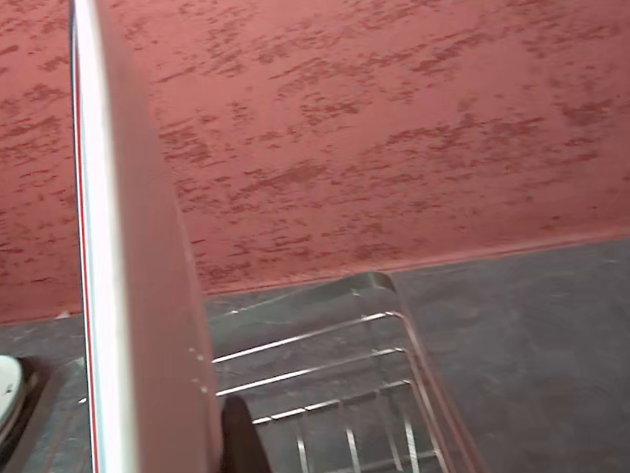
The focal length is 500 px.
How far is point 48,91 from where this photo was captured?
0.572m

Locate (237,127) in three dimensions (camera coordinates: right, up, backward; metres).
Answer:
(-0.091, 0.118, -0.568)

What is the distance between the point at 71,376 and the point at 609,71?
656 mm

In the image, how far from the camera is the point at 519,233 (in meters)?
0.599

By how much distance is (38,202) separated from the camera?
67.4cm

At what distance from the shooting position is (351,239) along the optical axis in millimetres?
631

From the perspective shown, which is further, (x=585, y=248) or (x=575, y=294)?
(x=585, y=248)

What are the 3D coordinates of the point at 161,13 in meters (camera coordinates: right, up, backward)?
(-0.167, 0.229, -0.503)

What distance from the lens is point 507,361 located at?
0.476m

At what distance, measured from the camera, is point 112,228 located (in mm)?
60

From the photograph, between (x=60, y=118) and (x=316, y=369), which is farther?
(x=60, y=118)

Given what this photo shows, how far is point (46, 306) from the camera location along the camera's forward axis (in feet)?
2.579

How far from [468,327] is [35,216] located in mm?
584

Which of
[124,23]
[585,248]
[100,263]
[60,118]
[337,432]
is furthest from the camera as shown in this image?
[60,118]

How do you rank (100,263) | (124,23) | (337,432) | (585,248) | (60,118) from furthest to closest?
(60,118)
(585,248)
(124,23)
(337,432)
(100,263)

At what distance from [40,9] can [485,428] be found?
0.588 metres

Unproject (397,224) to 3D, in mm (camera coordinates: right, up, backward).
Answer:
(86, 17, -611)

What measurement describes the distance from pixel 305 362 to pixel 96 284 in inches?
19.27

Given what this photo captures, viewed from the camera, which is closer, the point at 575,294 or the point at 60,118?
the point at 575,294

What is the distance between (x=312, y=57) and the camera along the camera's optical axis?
51.6cm

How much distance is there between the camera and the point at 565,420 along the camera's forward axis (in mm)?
425

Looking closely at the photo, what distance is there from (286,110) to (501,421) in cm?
31.8

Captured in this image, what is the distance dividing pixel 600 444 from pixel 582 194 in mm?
244
